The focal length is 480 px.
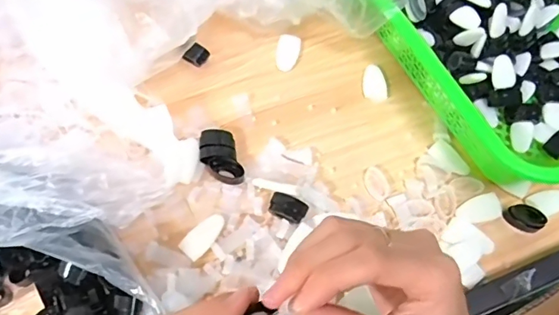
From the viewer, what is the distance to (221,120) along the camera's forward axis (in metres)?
0.49

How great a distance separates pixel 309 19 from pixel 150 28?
0.21m

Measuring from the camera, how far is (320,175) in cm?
46.1

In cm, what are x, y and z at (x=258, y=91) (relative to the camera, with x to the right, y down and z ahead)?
(-2.2, -7.0, 50.7)

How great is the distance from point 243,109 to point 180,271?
0.18 metres

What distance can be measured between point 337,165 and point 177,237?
0.556 ft

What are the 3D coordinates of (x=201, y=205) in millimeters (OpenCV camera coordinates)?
(-72, 44, 436)

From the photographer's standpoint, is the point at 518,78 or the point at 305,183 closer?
the point at 305,183

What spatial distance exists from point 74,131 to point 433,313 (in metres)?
0.36

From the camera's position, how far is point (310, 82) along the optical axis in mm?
524

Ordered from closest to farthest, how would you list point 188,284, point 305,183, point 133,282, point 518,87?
1. point 133,282
2. point 188,284
3. point 305,183
4. point 518,87

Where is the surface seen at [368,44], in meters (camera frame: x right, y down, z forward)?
(0.103, -0.131, 0.551)

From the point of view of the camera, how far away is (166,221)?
0.43 m

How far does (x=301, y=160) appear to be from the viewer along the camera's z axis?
0.47 m

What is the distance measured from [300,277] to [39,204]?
23.8 cm

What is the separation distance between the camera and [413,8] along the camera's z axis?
1.670 feet

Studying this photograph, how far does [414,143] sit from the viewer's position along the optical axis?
484mm

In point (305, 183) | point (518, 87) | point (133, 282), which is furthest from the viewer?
point (518, 87)

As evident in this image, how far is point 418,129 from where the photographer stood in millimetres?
494

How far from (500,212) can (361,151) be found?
14.2cm

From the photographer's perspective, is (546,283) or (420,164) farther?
(420,164)

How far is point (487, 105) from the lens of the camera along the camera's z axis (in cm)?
49.0
